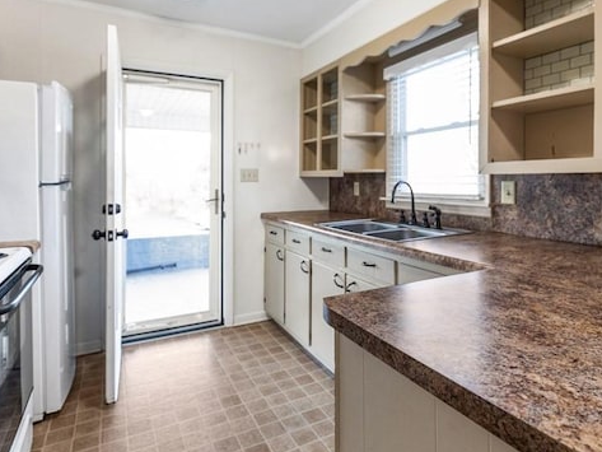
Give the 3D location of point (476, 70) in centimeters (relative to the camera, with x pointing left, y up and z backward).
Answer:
(-95, 84, -218)

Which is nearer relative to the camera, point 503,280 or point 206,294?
point 503,280

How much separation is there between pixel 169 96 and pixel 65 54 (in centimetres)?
165

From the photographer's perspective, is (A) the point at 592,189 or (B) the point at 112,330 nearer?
(A) the point at 592,189

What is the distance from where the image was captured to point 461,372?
0.62 meters

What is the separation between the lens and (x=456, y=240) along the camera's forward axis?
6.43 feet

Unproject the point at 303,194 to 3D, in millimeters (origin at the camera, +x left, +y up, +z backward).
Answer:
(-28, 282, -3671)

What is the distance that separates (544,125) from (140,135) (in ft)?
16.6

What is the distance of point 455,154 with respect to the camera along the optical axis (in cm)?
242

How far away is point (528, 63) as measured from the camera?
1.91 metres

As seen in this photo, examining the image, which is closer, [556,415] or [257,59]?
[556,415]

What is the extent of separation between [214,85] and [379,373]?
301 centimetres

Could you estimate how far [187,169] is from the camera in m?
5.61

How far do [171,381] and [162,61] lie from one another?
7.26 feet

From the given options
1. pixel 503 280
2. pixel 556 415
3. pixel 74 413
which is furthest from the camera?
pixel 74 413

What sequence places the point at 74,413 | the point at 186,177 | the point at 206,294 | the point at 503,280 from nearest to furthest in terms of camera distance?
the point at 503,280 → the point at 74,413 → the point at 206,294 → the point at 186,177

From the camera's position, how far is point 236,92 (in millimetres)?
3369

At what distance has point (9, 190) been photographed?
6.48ft

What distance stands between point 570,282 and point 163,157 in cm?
533

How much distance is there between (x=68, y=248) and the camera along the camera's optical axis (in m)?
2.45

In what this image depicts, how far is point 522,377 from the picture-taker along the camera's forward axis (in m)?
0.59

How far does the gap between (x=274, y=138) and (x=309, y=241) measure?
1.23 meters

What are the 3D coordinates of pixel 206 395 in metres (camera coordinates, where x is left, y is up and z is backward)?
(0.51, -0.93, -2.34)
